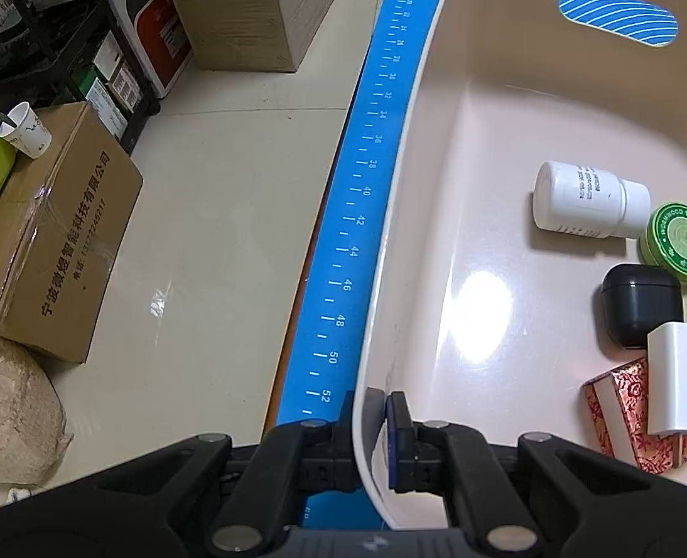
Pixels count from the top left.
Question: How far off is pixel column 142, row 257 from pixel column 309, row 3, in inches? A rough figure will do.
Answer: Around 25 inches, point to point.

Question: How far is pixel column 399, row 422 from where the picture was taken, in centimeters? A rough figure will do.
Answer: The camera is 11 centimeters from pixel column 399, row 422.

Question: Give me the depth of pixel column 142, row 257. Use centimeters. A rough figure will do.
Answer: Around 81 centimeters.

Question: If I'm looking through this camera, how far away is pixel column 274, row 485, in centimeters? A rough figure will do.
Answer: Looks like 7 centimeters.

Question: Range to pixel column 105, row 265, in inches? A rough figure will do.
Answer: It's roughly 30 inches from the lens.

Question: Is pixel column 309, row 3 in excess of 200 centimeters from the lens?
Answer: No

